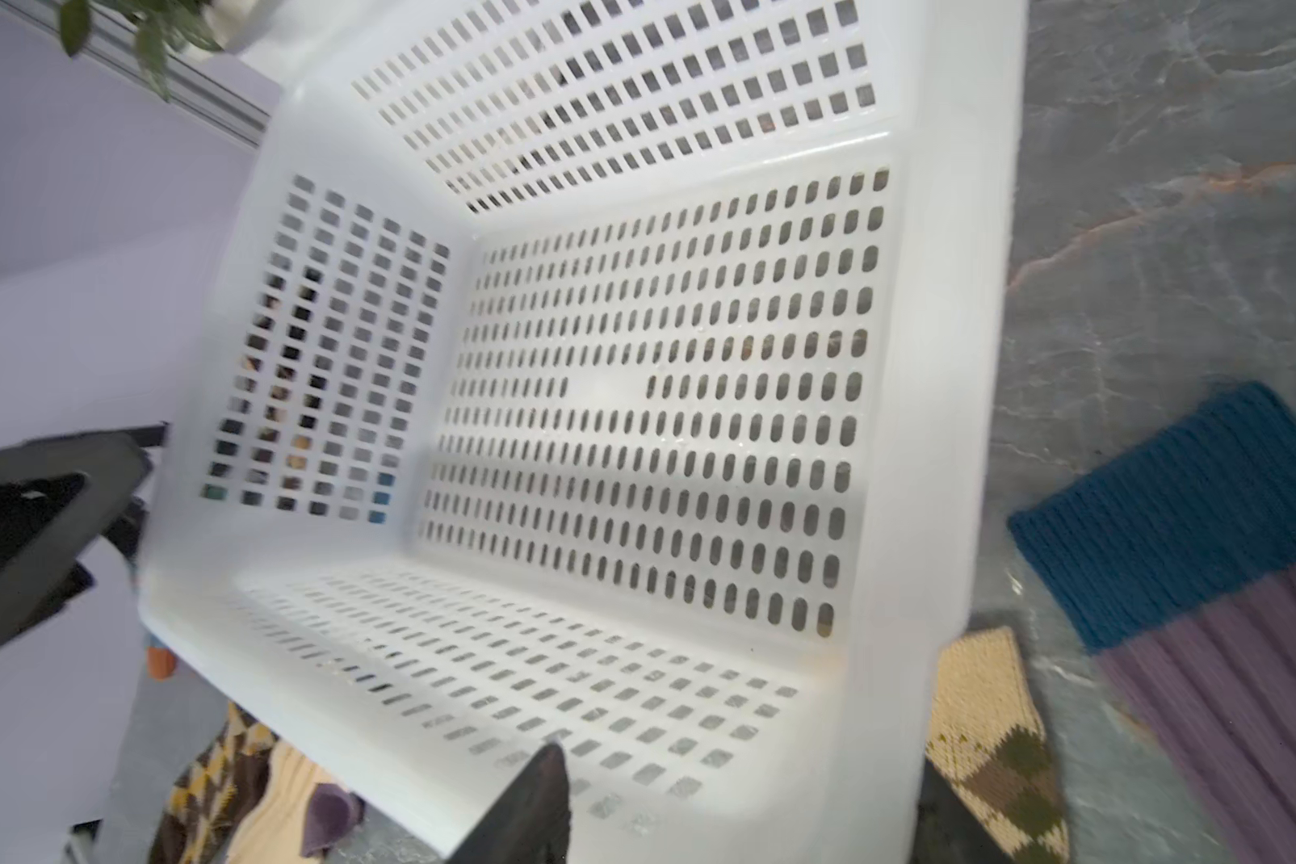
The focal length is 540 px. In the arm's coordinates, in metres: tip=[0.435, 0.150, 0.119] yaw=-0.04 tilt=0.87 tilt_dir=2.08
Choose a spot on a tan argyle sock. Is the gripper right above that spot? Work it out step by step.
Tan argyle sock: pixel (990, 755)
Spot straight below the gripper: (888, 705)
Offset right in the image ≈ 0.029 m
Offset up in the image ≈ -0.010 m
Image right, in the arm's axes = (cos(yaw), sin(yaw)) = (cos(-0.04), sin(-0.04)) = (0.999, -0.040)
Image up, in the arm's axes = (-sin(yaw), cos(yaw)) = (0.040, 0.999)
Move = offset right · image right + offset up · image up = 0.029 · (0.999, -0.040) + (-0.010) · (0.040, 0.999) = (0.029, -0.011) m
Goal = tip + move = (0.435, 0.150) + (0.029, -0.011) = (0.464, 0.139) m
Distance to move = √(0.029² + (-0.011)²) = 0.031 m
Lined up (within 0.02 m)? 0.031 ≥ 0.02, so no
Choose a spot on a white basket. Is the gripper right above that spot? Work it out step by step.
White basket: pixel (570, 486)
Spot straight below the gripper: (888, 705)
Offset right in the image ≈ -0.137 m
Offset up in the image ≈ 0.081 m
Image right, in the arm's axes = (cos(yaw), sin(yaw)) = (cos(-0.04), sin(-0.04)) = (0.999, -0.040)
Image up, in the arm's axes = (-sin(yaw), cos(yaw)) = (0.040, 0.999)
Move = offset right · image right + offset up · image up = -0.137 · (0.999, -0.040) + 0.081 · (0.040, 0.999) = (-0.134, 0.086) m
Goal = tip + move = (0.435, 0.150) + (-0.134, 0.086) = (0.301, 0.236) m
Distance to move = √((-0.134)² + 0.086²) = 0.159 m
Lined up (within 0.02 m)? 0.159 ≥ 0.02, so no
